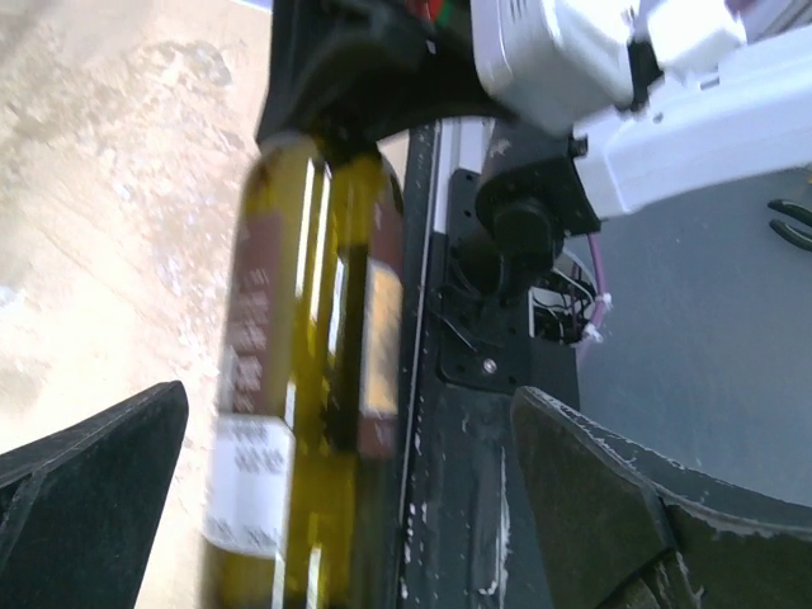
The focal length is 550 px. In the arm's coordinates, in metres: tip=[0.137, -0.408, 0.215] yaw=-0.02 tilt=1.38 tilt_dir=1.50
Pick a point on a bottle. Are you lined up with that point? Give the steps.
Bottle: pixel (302, 451)
Spot straight below the gripper: (316, 452)
Offset right in the image ~ -0.005 m
Offset up in the image ~ 0.000 m
Image right, in the arm's axes = (cos(yaw), sin(yaw)) = (cos(-0.02), sin(-0.02)) = (1.000, -0.020)
Image up, in the arm's axes = (-sin(yaw), cos(yaw)) = (0.020, 1.000)
Move = offset right * image right + offset up * image up = -0.005 * (1.000, -0.020) + 0.000 * (0.020, 1.000) = (-0.005, 0.000) m
Goal = tip + move = (0.137, -0.408) + (-0.005, 0.000) = (0.132, -0.408) m
Distance to move = sqrt((-0.005)**2 + 0.000**2) = 0.005 m
Lined up (within 0.02 m)? 0.005 < 0.02, so yes
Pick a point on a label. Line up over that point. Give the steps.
Label: pixel (254, 438)
Spot straight below the gripper: (316, 452)
Offset right in the image ~ -0.022 m
Offset up in the image ~ 0.004 m
Image right, in the arm's axes = (cos(yaw), sin(yaw)) = (cos(-0.02), sin(-0.02)) = (1.000, -0.020)
Image up, in the arm's axes = (-sin(yaw), cos(yaw)) = (0.020, 1.000)
Move = offset right * image right + offset up * image up = -0.022 * (1.000, -0.020) + 0.004 * (0.020, 1.000) = (-0.022, 0.004) m
Goal = tip + move = (0.137, -0.408) + (-0.022, 0.004) = (0.115, -0.404) m
Distance to move = sqrt((-0.022)**2 + 0.004**2) = 0.022 m
Already lined up (within 0.02 m)? 0.022 >= 0.02, so no
